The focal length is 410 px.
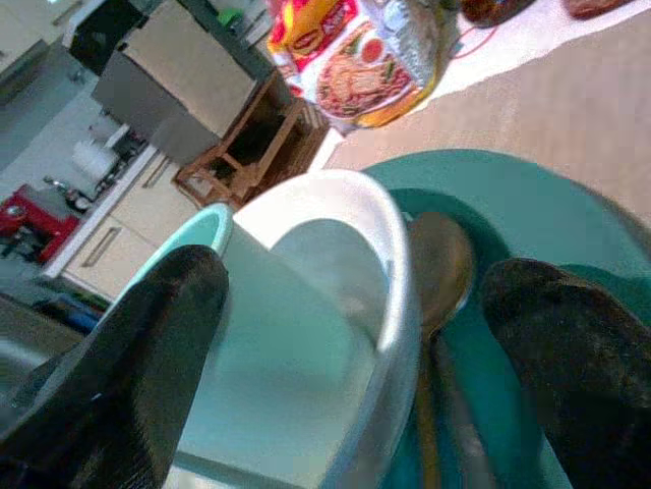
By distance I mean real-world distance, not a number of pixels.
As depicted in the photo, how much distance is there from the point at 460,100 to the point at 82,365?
0.27 m

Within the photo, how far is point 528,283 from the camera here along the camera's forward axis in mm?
84

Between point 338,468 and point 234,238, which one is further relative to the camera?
point 234,238

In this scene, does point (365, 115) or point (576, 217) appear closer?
point (576, 217)

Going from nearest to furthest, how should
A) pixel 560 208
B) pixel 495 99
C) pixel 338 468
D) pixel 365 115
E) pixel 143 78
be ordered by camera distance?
pixel 338 468, pixel 560 208, pixel 495 99, pixel 365 115, pixel 143 78

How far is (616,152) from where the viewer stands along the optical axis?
161mm

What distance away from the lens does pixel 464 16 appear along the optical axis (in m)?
0.31

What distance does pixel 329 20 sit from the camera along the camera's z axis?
30.0 centimetres

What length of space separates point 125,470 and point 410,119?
289mm

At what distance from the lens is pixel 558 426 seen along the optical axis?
0.07 m

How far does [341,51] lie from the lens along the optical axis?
0.979ft

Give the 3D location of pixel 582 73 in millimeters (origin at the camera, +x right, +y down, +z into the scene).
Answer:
(130, -84, 204)

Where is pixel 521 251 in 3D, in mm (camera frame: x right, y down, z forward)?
(69, 4, 142)

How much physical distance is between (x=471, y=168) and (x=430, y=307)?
62 millimetres

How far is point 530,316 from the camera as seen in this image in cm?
8.2

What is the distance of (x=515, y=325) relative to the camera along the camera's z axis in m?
0.09

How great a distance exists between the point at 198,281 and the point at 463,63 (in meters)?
0.29

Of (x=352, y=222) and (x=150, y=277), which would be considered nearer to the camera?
(x=150, y=277)

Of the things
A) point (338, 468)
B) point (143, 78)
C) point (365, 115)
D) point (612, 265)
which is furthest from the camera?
point (143, 78)

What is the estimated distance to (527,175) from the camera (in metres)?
0.15

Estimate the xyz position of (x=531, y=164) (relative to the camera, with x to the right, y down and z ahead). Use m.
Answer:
(0.075, -0.027, 0.147)

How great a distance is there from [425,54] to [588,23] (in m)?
0.10

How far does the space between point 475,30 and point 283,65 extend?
0.15m
